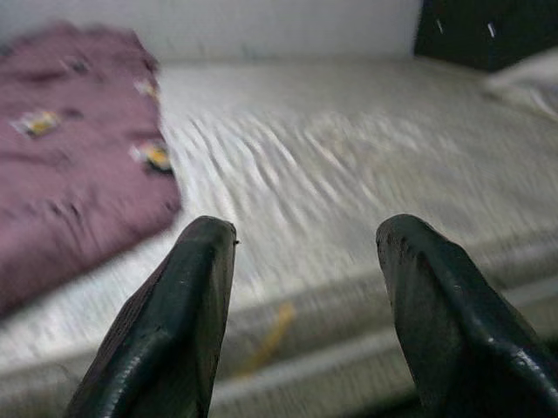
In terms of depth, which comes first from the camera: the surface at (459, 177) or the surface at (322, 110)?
The surface at (459, 177).
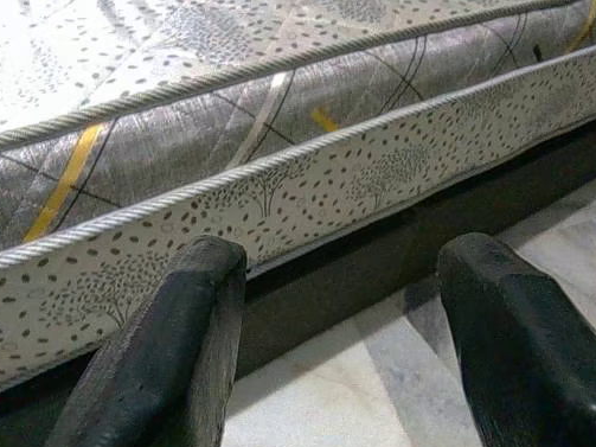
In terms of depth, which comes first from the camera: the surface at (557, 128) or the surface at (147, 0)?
The surface at (147, 0).
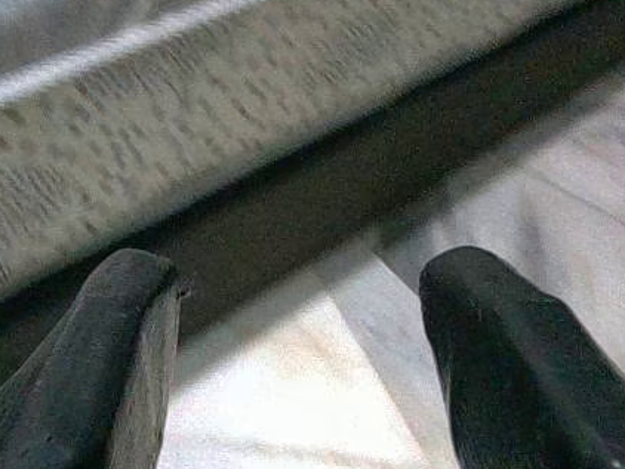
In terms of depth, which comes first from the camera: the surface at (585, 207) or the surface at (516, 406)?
The surface at (516, 406).
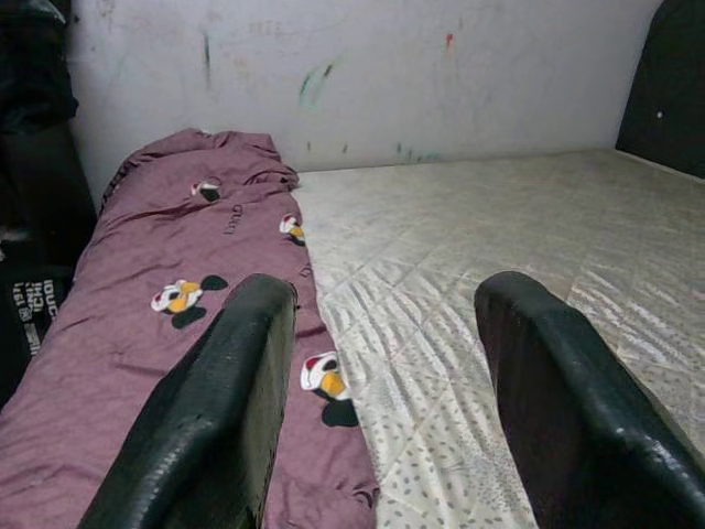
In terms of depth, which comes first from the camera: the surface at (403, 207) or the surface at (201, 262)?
The surface at (201, 262).
